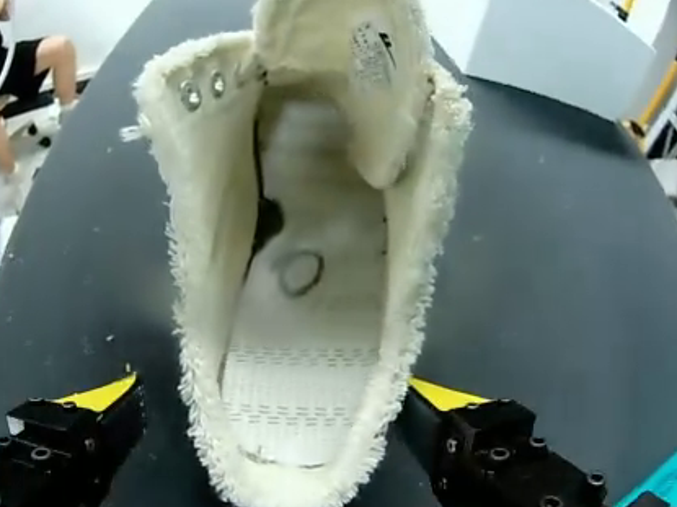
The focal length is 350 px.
[request] Let me know the depth of the spot at pixel (31, 426).
Options: 4.9 centimeters | 8.4 centimeters | 14.3 centimeters
[reply] 4.9 centimeters
[request] How far into the scene is the spot at pixel (511, 154), counting from the camera?
Options: 113.7 centimeters | 24.5 centimeters | 52.8 centimeters
[reply] 24.5 centimeters
[request] What is the distance between the camera and the spot at pixel (261, 284)?
Options: 39.5 centimeters | 14.8 centimeters | 24.2 centimeters
[reply] 14.8 centimeters
[request] how far away is the spot at pixel (168, 13) from the camera in this shot
Options: 56.2 centimeters | 32.1 centimeters | 18.3 centimeters
[reply] 32.1 centimeters
[request] What is the direct line distance between the spot at pixel (168, 13) and the spot at pixel (323, 163)?
Options: 34.6 centimeters | 19.0 centimeters | 63.0 centimeters
[reply] 34.6 centimeters
[request] Depth to the spot at pixel (323, 163), please.
Options: 19.3 centimeters | 48.7 centimeters | 30.7 centimeters | 12.1 centimeters
[reply] 19.3 centimeters
[request] Tell me the distance between the camera and the spot at pixel (229, 473).
Options: 8.1 centimeters | 13.9 centimeters
[reply] 8.1 centimeters
[request] Between the spot at pixel (281, 395) and the spot at pixel (511, 154), how far is it?
Options: 12.1 centimeters | 24.3 centimeters | 48.8 centimeters
[reply] 24.3 centimeters
